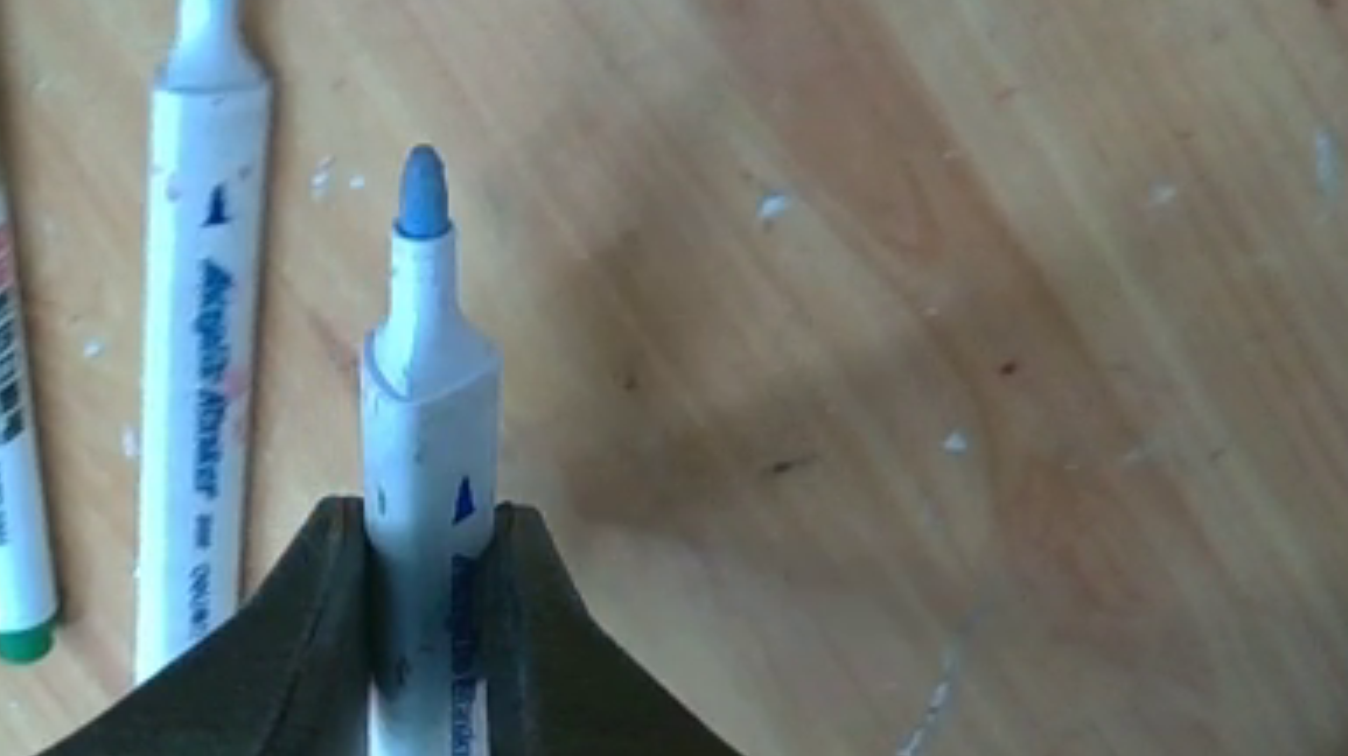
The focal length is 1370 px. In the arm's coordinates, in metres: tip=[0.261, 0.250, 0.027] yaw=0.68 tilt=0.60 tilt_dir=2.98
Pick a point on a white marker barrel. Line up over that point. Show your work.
White marker barrel: at (435, 722)
Going straight down, the gripper lands at: (486, 484)
Gap right in the picture ~ 0.008 m (as if seen from straight overhead; perspective puts the point's pixel left of the landing spot)
Gap up in the picture ~ -0.011 m
Picture right, in the arm's axes = (cos(yaw), sin(yaw)) = (cos(0.68), sin(0.68)) = (0.778, 0.629)
Picture up, in the arm's axes = (-sin(yaw), cos(yaw)) = (-0.629, 0.778)
Move = gap right * picture right + gap up * picture up = 0.008 * (0.778, 0.629) + (-0.011) * (-0.629, 0.778) = (0.013, -0.004) m
Goal = tip + move = (0.261, 0.250) + (0.013, -0.004) = (0.274, 0.246) m
Length of the move = sqrt(0.013**2 + (-0.004)**2) = 0.014 m
Lined up already (within 0.02 m)? 0.014 < 0.02, so yes
